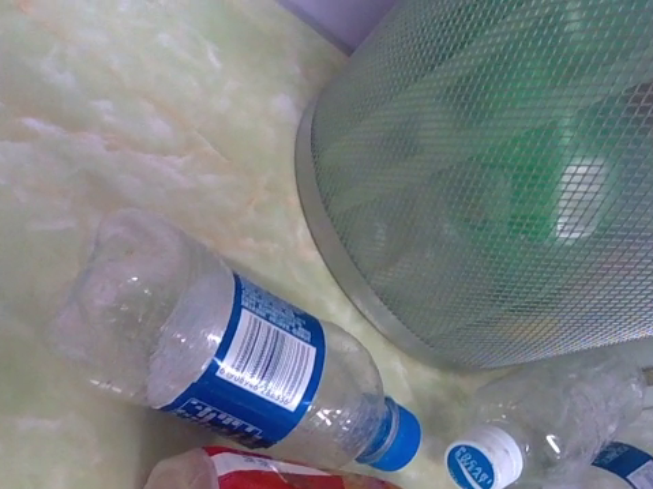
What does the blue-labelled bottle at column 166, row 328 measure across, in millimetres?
51mm.
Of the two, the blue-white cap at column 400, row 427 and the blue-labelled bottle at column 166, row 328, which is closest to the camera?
The blue-labelled bottle.
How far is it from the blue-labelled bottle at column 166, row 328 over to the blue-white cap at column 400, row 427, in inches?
4.5in.
